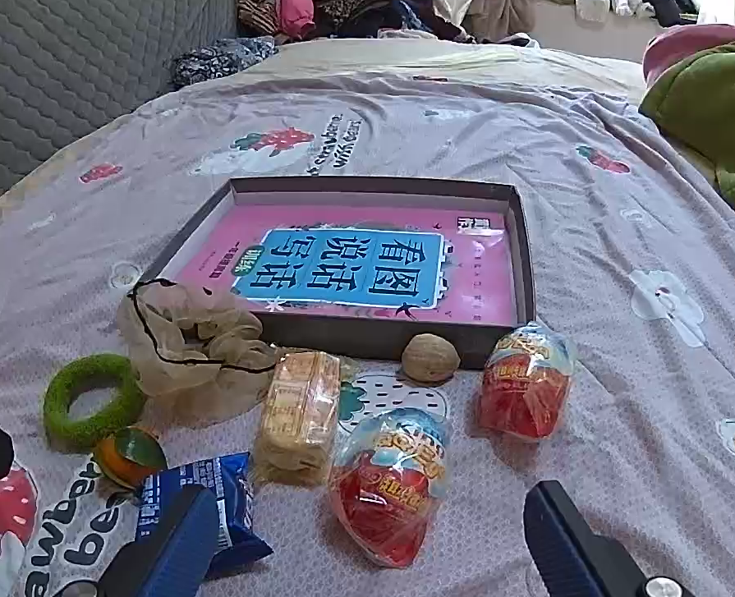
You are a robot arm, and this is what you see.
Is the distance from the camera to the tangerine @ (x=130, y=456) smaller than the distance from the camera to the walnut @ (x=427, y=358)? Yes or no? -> Yes
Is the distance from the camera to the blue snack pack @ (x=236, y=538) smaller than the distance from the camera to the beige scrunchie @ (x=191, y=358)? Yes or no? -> Yes
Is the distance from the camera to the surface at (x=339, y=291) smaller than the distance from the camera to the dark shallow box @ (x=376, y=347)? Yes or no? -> No
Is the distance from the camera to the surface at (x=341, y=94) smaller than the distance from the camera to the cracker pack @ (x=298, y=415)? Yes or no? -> No
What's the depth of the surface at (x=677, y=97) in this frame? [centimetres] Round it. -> 66 centimetres
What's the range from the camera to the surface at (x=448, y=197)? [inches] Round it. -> 19 inches
